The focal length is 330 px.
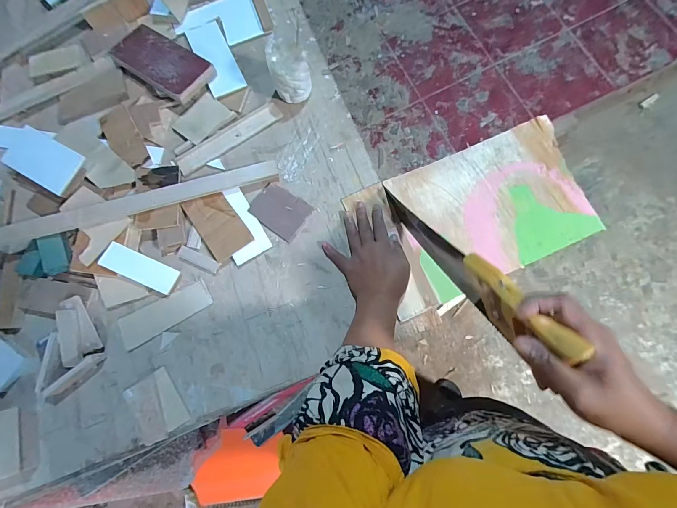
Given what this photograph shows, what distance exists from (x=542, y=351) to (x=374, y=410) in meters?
0.152

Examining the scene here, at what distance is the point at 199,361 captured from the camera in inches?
20.42

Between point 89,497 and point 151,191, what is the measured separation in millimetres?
518

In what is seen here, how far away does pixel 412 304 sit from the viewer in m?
0.511

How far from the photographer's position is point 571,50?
3.877ft

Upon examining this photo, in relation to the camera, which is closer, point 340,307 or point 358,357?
point 358,357

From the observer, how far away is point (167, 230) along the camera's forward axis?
0.549 m

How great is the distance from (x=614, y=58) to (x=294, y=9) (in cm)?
117.6

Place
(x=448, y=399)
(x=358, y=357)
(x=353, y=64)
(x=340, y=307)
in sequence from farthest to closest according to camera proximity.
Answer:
(x=353, y=64) > (x=448, y=399) > (x=340, y=307) > (x=358, y=357)

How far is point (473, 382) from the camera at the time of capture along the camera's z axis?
1113 mm

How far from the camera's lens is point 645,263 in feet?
3.704

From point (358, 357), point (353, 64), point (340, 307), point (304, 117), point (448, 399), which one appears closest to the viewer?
point (358, 357)

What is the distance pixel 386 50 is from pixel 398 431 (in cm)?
134.8

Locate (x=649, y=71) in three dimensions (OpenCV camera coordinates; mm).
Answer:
(1052, -618, 1122)

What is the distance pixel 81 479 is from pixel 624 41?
6.138 ft

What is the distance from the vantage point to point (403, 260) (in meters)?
0.507

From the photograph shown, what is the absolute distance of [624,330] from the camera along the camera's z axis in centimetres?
110.1

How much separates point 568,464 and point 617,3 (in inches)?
61.64

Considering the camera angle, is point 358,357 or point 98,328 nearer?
point 358,357

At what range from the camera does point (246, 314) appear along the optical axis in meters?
0.534

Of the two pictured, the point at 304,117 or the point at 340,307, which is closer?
the point at 340,307

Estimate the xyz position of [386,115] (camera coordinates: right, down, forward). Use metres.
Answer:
(0.176, -0.510, 1.221)

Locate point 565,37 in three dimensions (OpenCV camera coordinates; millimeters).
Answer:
(812, -775, 1187)
